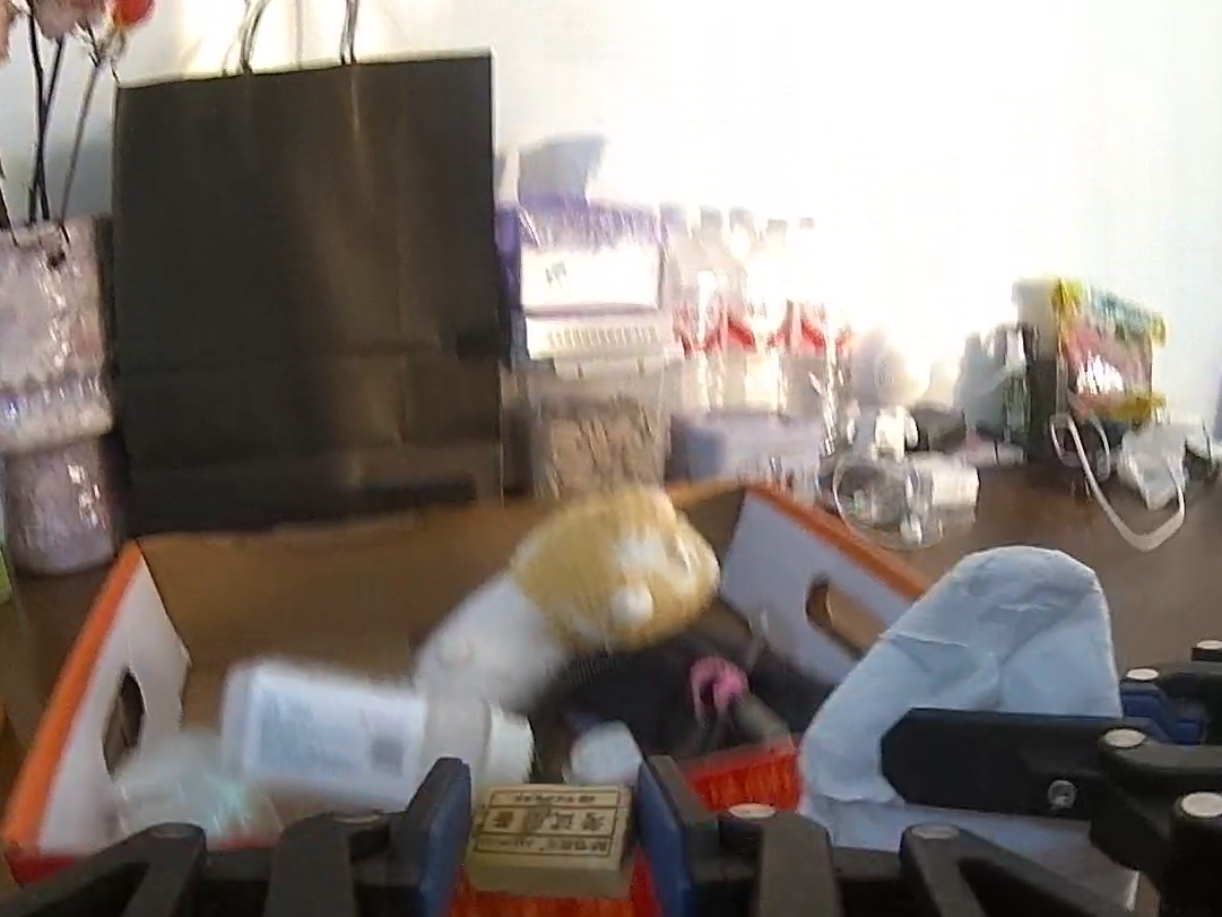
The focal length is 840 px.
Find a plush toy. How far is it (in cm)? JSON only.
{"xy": [615, 573], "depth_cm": 29.1}
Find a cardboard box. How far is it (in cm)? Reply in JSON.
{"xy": [351, 594], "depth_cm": 41.2}
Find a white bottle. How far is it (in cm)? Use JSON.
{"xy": [351, 742], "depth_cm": 25.1}
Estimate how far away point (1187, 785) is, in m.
0.099
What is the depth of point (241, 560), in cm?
39.0
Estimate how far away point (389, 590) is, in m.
0.418
